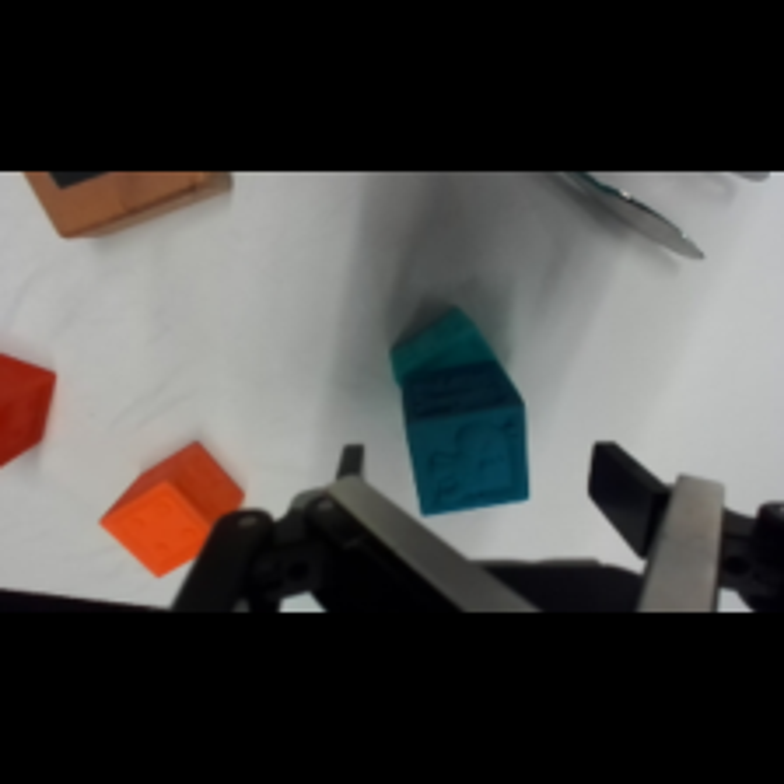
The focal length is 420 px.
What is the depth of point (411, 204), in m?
0.255
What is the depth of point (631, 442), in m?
0.317
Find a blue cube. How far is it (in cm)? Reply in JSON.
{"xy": [460, 428], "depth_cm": 19.2}
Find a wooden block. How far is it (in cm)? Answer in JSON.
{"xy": [127, 197], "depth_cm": 21.5}
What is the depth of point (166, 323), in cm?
27.2
